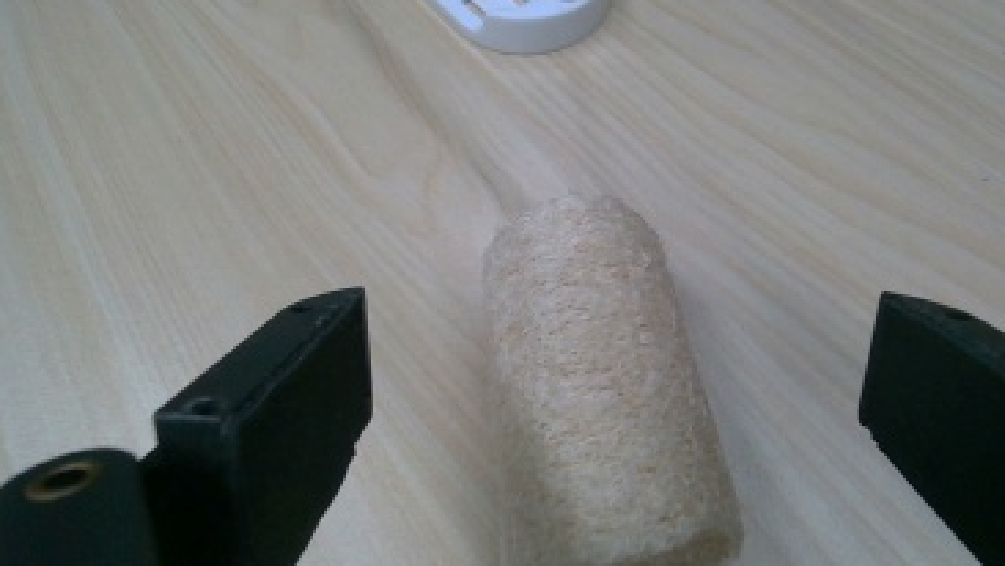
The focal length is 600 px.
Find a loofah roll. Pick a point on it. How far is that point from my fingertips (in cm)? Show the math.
Where the fingertips would meet: pixel (603, 317), depth ≈ 11.2 cm
Loofah roll: pixel (608, 397), depth ≈ 11.6 cm
Ahead = object depth − fingertip depth = 11.6 − 11.2 = 0.4 cm
Right of the fingertips ≈ 0.1 cm
Down from the fingertips ≈ 1.6 cm
Total distance = √(ahead² + right² + down²) = √(0.4² + 0.1² + 1.6²) = 1.7 cm
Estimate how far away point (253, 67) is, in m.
0.232
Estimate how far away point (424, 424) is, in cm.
16.2
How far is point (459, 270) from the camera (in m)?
0.186
